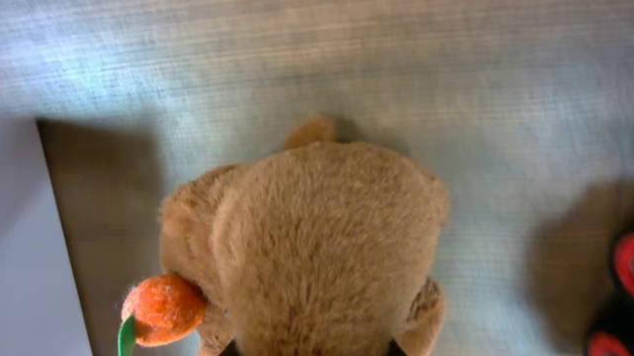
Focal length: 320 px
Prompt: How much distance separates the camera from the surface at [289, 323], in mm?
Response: 69mm.

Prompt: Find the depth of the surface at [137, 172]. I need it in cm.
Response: 14.2cm.

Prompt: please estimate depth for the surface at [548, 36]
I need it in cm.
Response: 11.7cm.

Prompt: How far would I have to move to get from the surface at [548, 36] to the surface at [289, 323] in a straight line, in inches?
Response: 5.2in.

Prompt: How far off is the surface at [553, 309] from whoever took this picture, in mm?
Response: 140mm.

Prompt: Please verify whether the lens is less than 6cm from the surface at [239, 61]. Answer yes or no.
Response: No.

